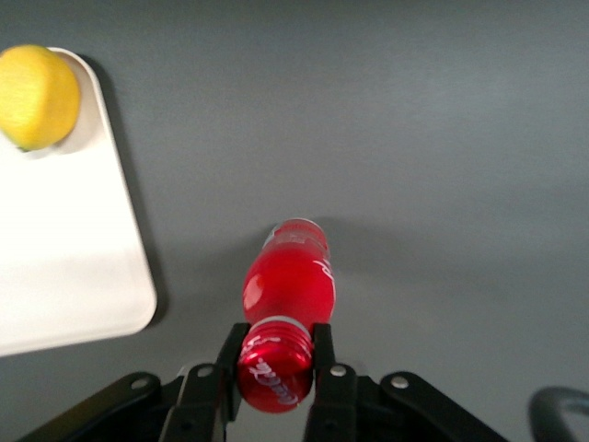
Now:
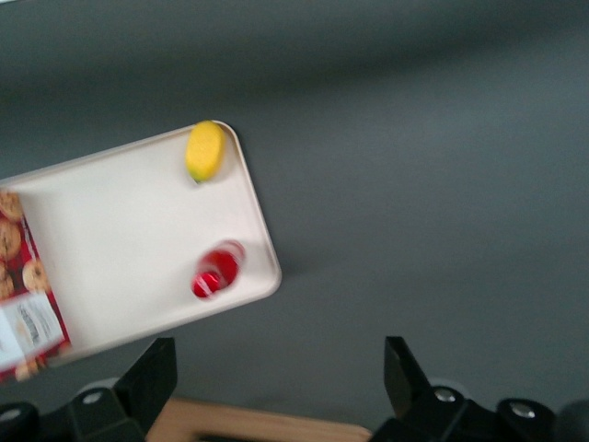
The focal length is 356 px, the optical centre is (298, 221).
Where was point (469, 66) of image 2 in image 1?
out of view
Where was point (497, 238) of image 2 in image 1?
[518, 294]
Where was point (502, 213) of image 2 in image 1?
[535, 256]
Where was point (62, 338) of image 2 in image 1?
out of view
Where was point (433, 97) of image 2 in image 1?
[448, 44]
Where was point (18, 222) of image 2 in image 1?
out of view
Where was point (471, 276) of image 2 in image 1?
[464, 347]
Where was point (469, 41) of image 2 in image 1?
out of view
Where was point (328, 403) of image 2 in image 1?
out of view
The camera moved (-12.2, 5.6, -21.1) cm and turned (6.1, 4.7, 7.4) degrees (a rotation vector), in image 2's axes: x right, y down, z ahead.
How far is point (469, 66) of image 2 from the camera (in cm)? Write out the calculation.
Same point in image 1: out of view, so can't triangulate
Estimated depth: about 54.6 cm
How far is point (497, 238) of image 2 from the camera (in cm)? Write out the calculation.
Same point in image 1: (518, 294)
Lens distortion: small
Corrected for the turn = (518, 294) rotated by (-6.1, -4.7, -7.4) degrees = (494, 303)
Shift in y = 303 - 238 = 65 px
Pixels from centre = 303 - 221 = 82 px
Depth = (focal length * move down - pixels from centre * move ahead) / shift = (356 * 5.6 - 82 * (-21.1)) / 65 = (1993.6 - (-1730.2)) / 65 = 3723.8 / 65 = 57.3 cm
